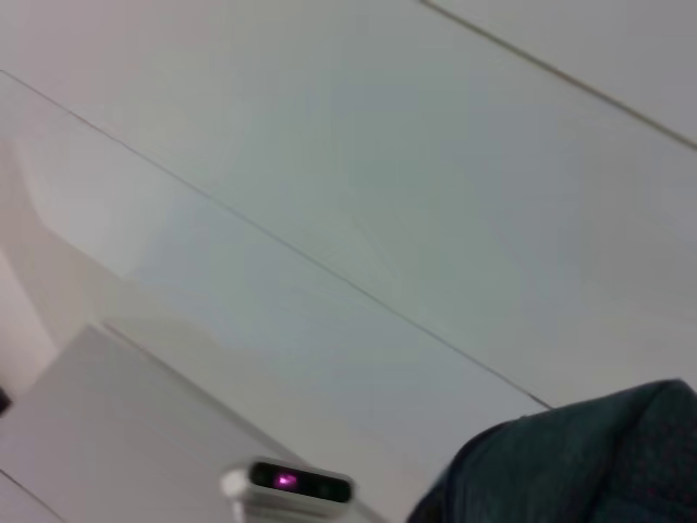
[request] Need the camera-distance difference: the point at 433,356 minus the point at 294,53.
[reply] 0.206 meters
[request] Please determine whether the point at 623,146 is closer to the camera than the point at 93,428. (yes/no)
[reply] yes
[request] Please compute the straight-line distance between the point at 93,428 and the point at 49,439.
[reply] 0.092 meters
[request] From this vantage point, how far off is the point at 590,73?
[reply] 0.414 meters
